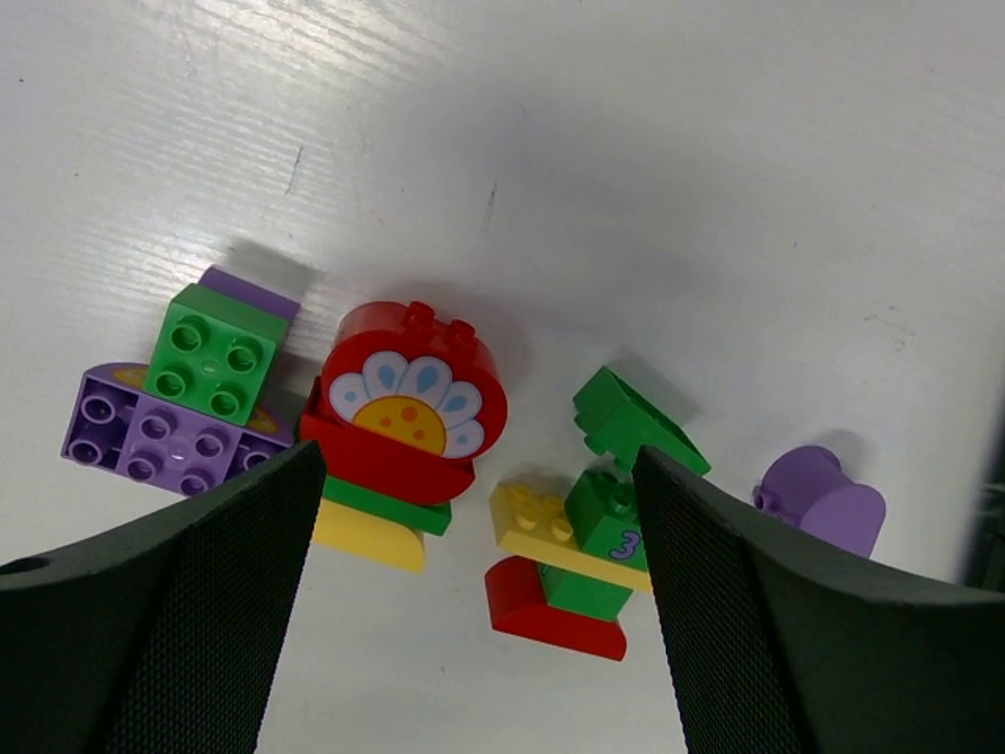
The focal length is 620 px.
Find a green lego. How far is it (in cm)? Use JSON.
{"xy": [573, 592], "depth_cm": 24.9}
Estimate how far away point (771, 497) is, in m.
0.267
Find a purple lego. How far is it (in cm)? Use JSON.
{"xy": [804, 490], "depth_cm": 25.3}
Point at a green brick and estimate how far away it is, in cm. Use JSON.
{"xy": [217, 344], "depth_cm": 18.0}
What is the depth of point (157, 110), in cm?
18.6
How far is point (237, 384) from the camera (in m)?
0.186
